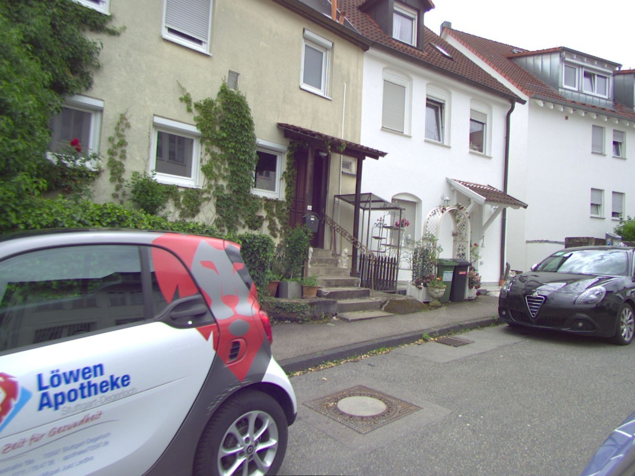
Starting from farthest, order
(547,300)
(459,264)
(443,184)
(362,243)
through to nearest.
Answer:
(443,184) > (459,264) > (362,243) > (547,300)

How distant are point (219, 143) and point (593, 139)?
1724 centimetres

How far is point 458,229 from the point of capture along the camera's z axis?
9.12m

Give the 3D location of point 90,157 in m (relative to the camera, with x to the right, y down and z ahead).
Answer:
(-3.13, -1.07, 5.37)

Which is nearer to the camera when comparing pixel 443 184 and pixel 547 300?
pixel 547 300

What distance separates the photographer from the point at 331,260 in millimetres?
8279

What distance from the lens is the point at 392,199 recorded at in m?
10.4

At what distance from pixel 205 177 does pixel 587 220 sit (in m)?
16.9

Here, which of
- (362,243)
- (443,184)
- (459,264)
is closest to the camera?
(362,243)

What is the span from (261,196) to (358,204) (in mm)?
2708

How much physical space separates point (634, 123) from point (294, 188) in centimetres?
1819

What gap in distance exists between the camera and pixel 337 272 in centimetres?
796

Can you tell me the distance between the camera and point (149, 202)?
6149 millimetres

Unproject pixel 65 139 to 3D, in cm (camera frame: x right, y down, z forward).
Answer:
(-332, -125, 513)

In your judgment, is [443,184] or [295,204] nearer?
[295,204]

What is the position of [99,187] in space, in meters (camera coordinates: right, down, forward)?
(-3.42, -0.76, 6.11)

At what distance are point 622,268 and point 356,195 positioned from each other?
5.01m

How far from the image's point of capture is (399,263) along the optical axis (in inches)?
365

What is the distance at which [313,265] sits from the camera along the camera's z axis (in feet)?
24.8

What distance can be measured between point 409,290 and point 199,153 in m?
5.10

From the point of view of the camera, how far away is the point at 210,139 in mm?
7236

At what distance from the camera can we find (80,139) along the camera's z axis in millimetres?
5177

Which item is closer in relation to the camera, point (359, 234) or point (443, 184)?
point (359, 234)
